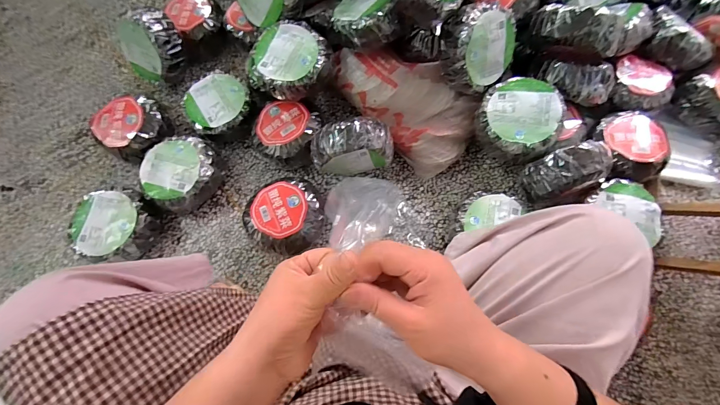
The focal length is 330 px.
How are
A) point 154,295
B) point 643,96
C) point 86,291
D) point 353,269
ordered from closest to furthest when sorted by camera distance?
1. point 353,269
2. point 86,291
3. point 154,295
4. point 643,96

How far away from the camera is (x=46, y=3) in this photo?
41.19 inches

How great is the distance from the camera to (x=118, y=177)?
885 mm

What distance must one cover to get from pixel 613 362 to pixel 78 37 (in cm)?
148.0

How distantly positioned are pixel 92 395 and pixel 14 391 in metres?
0.070

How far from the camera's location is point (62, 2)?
104.5cm

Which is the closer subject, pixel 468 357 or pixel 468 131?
pixel 468 357

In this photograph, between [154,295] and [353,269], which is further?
[154,295]

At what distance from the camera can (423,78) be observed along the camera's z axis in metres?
0.841

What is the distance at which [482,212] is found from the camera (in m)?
0.748

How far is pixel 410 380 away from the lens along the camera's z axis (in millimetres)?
405

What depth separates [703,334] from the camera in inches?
29.55

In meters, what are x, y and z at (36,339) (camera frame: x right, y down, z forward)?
(-0.317, 0.134, 0.324)

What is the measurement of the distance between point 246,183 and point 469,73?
0.611 metres

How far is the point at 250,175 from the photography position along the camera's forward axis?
0.883 metres

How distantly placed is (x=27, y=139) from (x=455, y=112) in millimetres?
1157

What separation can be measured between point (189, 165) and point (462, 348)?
0.749 m

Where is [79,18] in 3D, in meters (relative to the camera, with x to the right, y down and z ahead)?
(-0.880, -0.578, 1.038)

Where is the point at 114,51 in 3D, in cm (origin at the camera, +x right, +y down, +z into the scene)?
(-74.4, -45.7, 100.2)

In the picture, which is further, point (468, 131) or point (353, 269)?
point (468, 131)

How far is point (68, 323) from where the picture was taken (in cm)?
33.8

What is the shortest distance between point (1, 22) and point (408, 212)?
1381 millimetres

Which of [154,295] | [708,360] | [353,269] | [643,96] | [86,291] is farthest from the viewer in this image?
[643,96]
